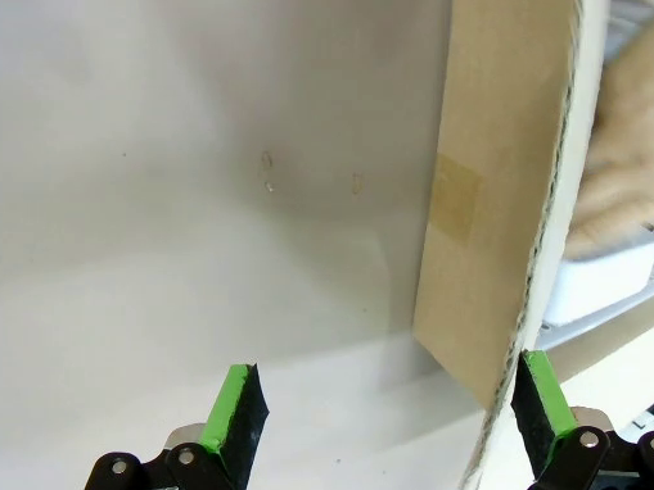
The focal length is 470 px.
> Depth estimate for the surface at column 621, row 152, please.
Around 19.1 centimetres
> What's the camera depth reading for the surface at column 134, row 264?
Around 23.5 centimetres
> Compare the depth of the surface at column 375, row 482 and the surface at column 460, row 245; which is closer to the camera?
The surface at column 460, row 245
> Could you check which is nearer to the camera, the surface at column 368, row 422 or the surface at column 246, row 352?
The surface at column 246, row 352
